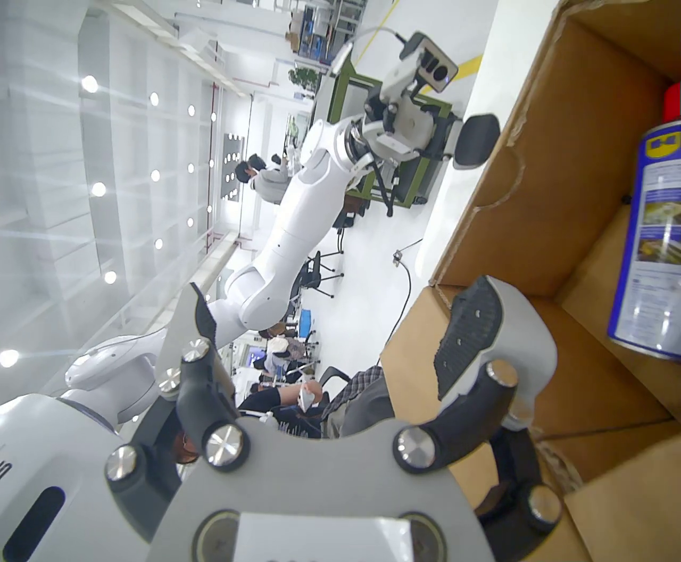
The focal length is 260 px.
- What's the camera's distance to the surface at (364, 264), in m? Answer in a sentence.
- The camera is separated from the surface at (364, 264) by 2.9m.
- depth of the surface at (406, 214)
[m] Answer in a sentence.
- From the look of it, the surface at (406, 214) is 2.1m from the camera.
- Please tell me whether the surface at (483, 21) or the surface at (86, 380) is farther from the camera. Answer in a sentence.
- Out of the surface at (483, 21) and the surface at (86, 380), the one further from the camera is the surface at (483, 21).
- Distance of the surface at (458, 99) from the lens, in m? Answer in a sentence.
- The camera sees the surface at (458, 99) at a depth of 1.5m.
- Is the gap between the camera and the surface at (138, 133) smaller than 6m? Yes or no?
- Yes.
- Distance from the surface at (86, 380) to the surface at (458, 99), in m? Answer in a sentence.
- The straight-line distance between the surface at (458, 99) and the surface at (86, 380) is 2.1m.
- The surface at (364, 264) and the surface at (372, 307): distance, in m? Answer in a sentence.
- The real-world distance between the surface at (364, 264) and the surface at (372, 307) is approximately 0.6m.
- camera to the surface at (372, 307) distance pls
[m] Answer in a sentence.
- The range from the camera to the surface at (372, 307) is 2.4m.
